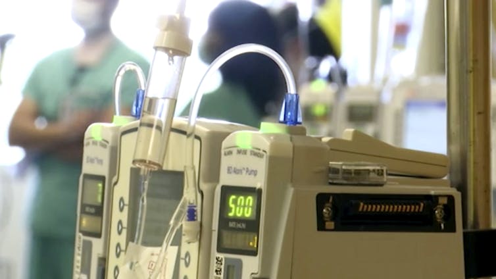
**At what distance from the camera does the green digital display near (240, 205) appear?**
1.44 m

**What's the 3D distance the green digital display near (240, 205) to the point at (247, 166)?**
0.04 m

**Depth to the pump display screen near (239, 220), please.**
1.44 m

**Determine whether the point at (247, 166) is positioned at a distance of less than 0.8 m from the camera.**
no

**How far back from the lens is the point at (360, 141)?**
1.53 m

